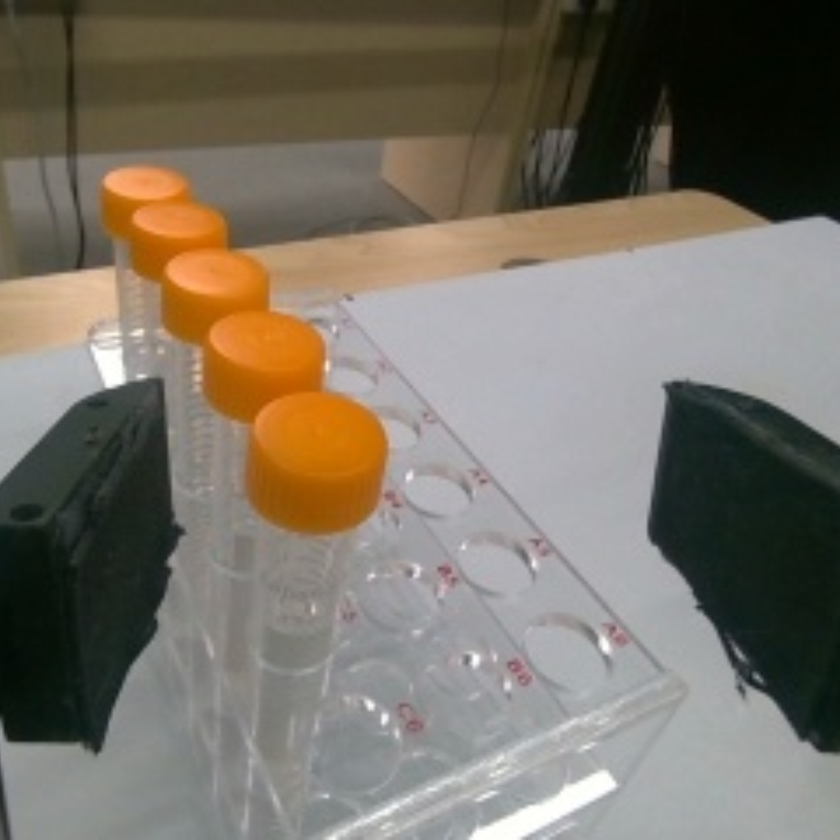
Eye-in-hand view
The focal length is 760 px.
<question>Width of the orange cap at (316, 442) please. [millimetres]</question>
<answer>19 millimetres.</answer>
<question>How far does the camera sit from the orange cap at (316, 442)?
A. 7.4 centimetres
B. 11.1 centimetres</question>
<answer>B</answer>
